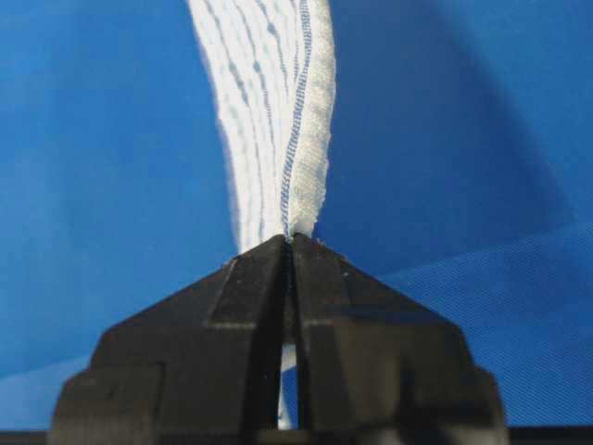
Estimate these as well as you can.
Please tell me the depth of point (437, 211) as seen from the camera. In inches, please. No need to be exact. 12 in
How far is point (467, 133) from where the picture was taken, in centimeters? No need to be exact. 33 cm
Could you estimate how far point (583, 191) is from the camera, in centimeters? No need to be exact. 30 cm
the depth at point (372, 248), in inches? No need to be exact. 12 in
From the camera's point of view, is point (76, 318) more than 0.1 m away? Yes
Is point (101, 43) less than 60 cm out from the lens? Yes
